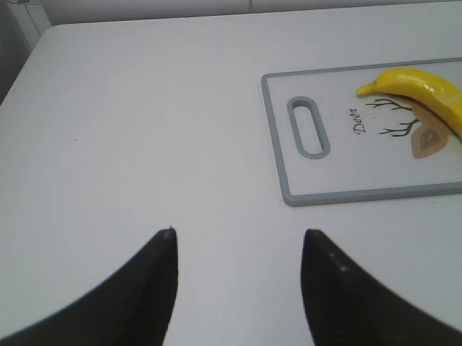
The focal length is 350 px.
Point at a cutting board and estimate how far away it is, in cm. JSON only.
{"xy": [345, 148], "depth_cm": 42.5}
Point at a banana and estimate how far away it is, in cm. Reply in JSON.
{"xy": [417, 84], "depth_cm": 45.0}
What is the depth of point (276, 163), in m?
0.422
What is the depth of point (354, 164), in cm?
40.9
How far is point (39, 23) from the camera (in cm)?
67.7
